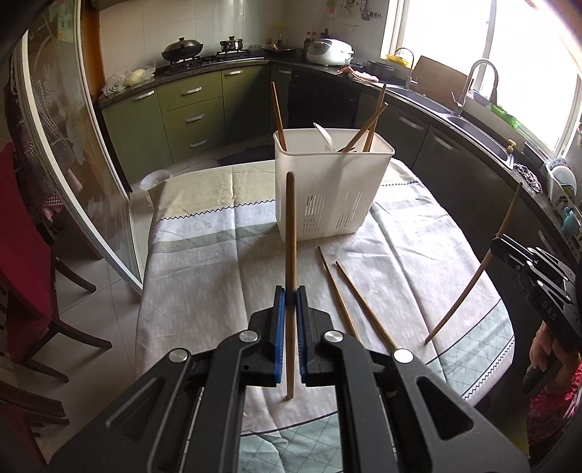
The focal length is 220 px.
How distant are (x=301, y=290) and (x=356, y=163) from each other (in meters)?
0.181

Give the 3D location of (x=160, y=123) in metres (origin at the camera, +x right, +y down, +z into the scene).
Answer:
(-0.895, -0.798, 1.219)

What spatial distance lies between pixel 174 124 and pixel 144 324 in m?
1.533

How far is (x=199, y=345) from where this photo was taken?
23.7 centimetres

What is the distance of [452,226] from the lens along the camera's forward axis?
1.276 ft

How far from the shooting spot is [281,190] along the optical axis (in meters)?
0.262

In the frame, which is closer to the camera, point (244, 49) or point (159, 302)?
point (159, 302)

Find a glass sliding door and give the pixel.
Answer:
[73, 153]

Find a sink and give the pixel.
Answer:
(473, 124)

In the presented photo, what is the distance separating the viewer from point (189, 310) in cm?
26.4

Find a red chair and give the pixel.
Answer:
(22, 262)

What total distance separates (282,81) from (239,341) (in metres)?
1.719

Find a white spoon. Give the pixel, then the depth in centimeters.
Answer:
(325,136), 24.9 centimeters

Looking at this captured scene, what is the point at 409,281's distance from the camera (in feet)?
1.012

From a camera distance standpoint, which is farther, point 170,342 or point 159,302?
point 159,302

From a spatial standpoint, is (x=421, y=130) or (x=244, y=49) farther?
(x=244, y=49)

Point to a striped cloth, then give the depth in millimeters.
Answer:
(204, 269), 305 millimeters

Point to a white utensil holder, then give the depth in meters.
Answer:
(331, 182), 0.258 meters

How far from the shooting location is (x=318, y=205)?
0.939ft

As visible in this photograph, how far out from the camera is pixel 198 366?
0.221 feet

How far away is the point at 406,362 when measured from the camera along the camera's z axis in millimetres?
60

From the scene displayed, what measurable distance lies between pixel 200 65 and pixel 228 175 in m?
1.429

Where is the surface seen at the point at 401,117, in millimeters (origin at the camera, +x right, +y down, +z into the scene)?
(504, -541, 803)
